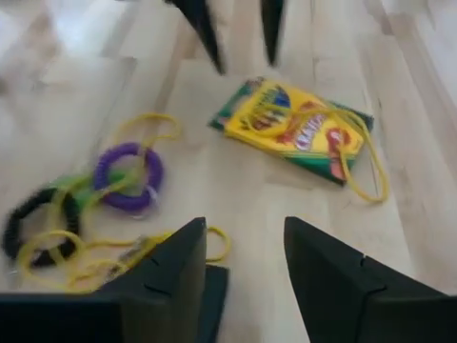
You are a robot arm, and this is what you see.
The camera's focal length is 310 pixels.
The lateral move that lines the hand up with the purple coil near [131, 204] is 7 cm left.
Ignoring sideways offset, the purple coil near [131, 204] is ahead of the fingertips along the approach axis by 9 cm.
